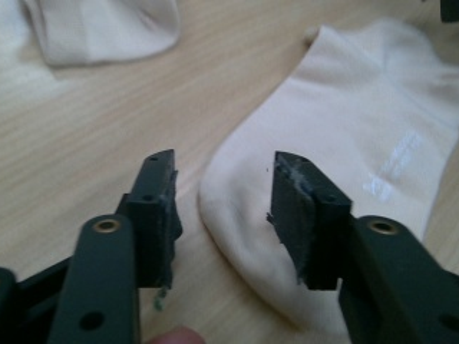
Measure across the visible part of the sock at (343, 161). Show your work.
True size ≈ 8.7 cm
Edge pixels: (266, 98), (424, 227)
Apparent size = √((424 - 266)² + (227 - 98)²) = 204 px
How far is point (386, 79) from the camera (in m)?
0.164
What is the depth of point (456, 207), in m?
0.134
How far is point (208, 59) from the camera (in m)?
0.165
